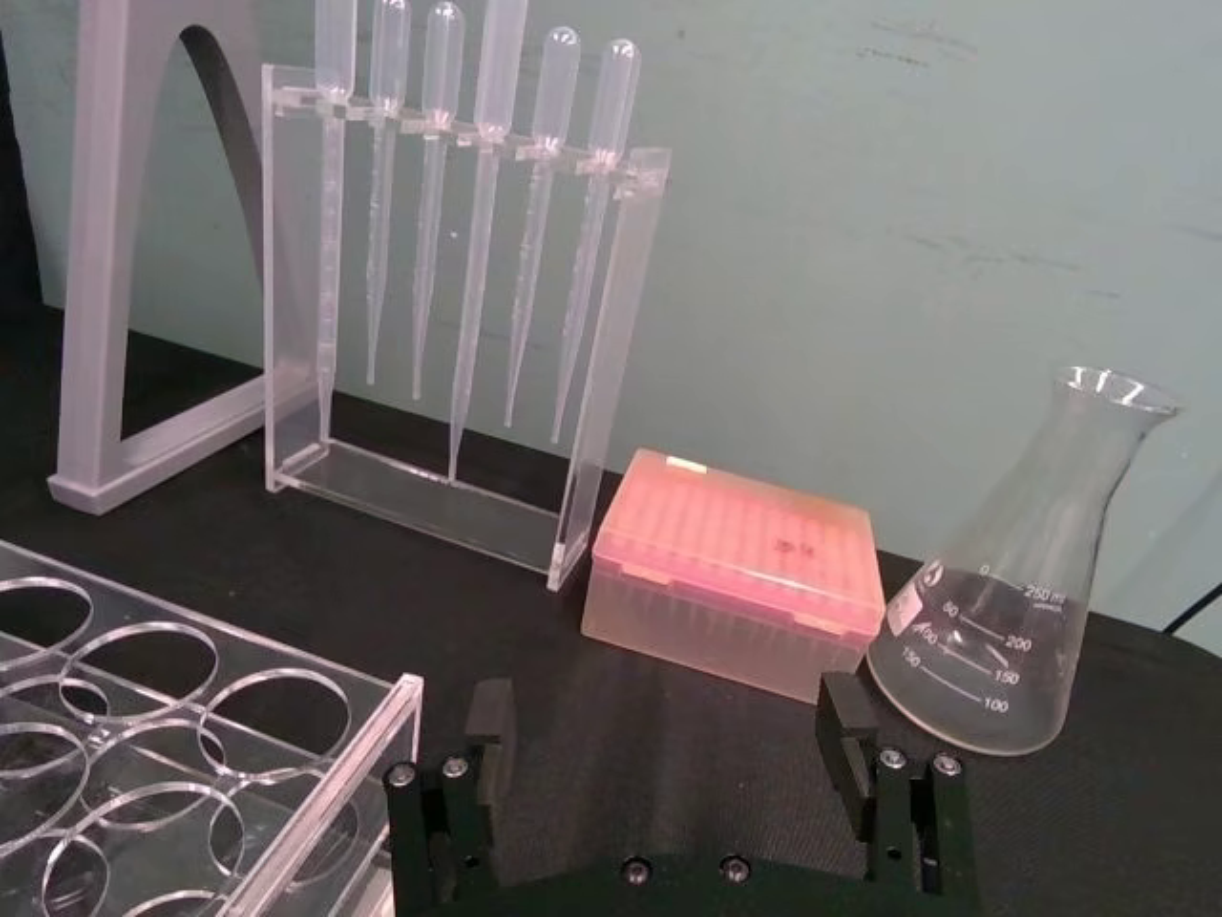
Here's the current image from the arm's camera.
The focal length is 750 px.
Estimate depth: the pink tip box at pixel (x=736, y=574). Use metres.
Approx. 0.293 metres.
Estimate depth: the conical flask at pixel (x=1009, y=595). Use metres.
Approx. 0.287 metres.
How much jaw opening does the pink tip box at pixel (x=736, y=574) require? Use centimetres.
Approx. 11.2 centimetres.
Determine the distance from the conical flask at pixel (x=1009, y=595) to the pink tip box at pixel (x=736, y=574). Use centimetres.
Approx. 10.4 centimetres.
